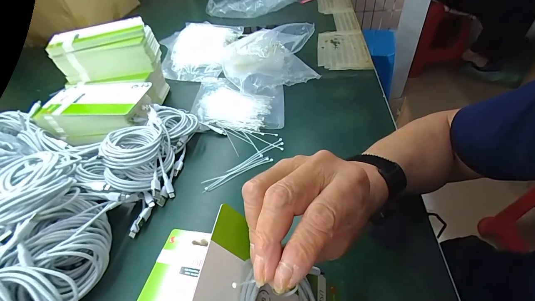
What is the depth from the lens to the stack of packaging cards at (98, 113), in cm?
51.7
